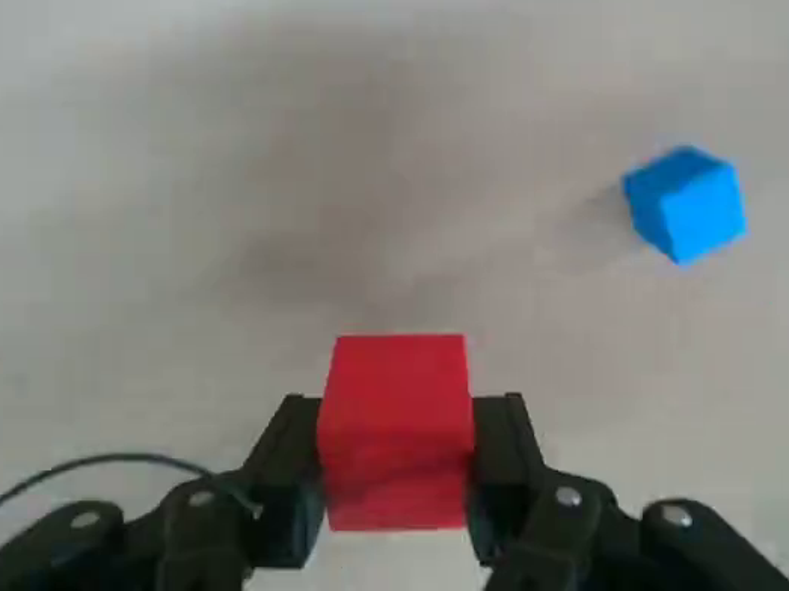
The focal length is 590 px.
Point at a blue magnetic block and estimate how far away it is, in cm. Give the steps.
Pixel: (687, 204)
Endpoints: (634, 230), (738, 178)
Span in pixels = √((738 - 634)² + (230 - 178)²) = 116 px
Physical span ≈ 5.3 cm
Distance from the camera = focal length × physical span / span in pixels = 590 × 5.3 / 116 = 27.0 cm
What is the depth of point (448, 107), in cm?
24.5
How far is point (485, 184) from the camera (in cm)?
26.2
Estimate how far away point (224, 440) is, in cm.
28.5
